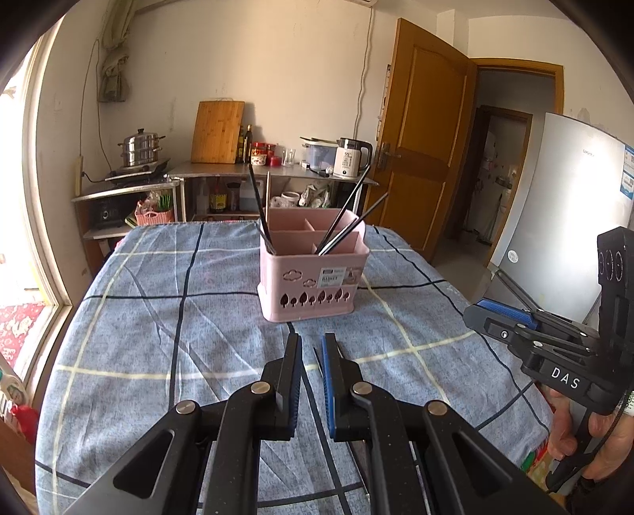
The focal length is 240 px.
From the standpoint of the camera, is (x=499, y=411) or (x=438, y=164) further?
(x=438, y=164)

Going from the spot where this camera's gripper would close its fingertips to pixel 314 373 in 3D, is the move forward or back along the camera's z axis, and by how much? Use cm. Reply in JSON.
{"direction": "forward", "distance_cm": 15.3}

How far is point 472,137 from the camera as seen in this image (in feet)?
7.34

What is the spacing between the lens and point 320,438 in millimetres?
214

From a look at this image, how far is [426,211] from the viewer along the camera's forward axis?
5.607 ft

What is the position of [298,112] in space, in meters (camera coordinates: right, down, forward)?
(-0.103, -1.128, 1.391)

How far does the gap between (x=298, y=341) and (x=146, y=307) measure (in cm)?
32.9

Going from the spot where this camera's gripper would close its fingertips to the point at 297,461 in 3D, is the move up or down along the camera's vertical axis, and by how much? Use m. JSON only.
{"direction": "down", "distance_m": 0.145}

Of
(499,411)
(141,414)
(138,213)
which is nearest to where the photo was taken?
(141,414)

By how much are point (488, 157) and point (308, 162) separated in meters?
2.95

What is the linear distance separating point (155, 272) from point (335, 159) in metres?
1.21

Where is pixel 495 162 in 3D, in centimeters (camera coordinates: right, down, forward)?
(274.0, -173.4, 260.7)

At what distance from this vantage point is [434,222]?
1.79 meters

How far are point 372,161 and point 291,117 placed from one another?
629mm

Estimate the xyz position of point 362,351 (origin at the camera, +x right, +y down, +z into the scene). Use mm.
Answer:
(67, 103, 325)

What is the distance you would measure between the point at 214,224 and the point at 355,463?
0.59 metres

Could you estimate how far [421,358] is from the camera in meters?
0.32

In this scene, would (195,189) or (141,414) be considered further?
(195,189)

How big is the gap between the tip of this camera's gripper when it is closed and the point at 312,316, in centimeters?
24.1

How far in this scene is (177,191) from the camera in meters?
1.07

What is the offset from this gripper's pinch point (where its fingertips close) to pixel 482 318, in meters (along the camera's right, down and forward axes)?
(0.124, -0.005, 0.015)

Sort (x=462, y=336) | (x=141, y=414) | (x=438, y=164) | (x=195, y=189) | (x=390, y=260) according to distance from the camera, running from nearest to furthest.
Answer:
(x=141, y=414), (x=462, y=336), (x=390, y=260), (x=195, y=189), (x=438, y=164)

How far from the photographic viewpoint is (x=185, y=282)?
38.3cm

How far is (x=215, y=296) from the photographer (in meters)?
0.37

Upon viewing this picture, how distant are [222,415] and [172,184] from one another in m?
1.28

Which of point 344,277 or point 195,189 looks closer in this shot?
point 344,277

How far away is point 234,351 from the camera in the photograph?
0.29 meters
